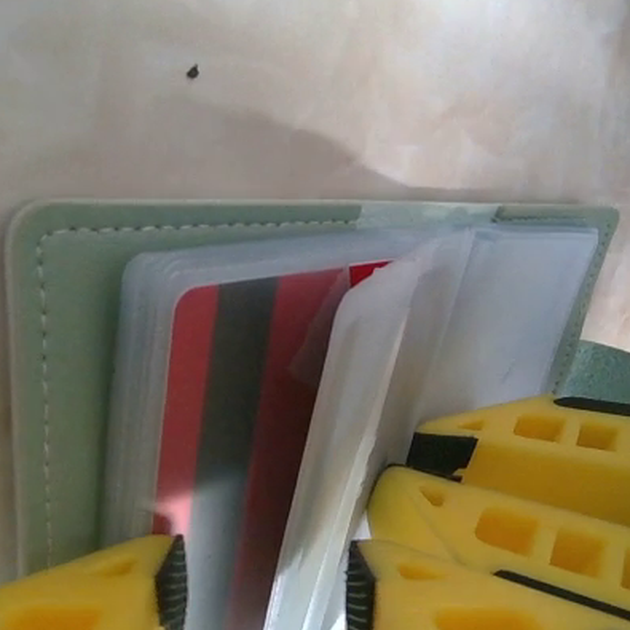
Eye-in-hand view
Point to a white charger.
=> Not in view
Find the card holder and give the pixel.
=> (x=59, y=367)
